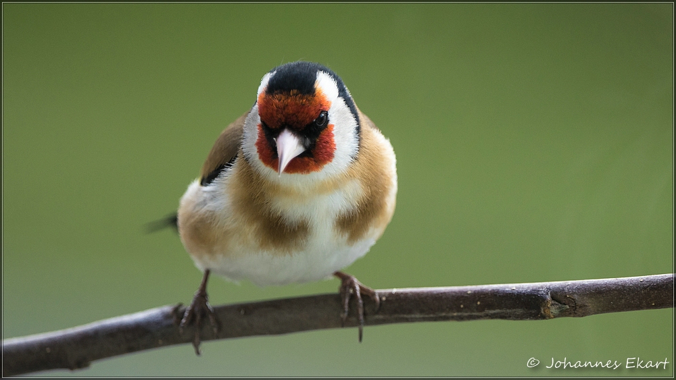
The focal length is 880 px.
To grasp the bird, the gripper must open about 4.8 cm.
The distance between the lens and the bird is 21.8 cm.
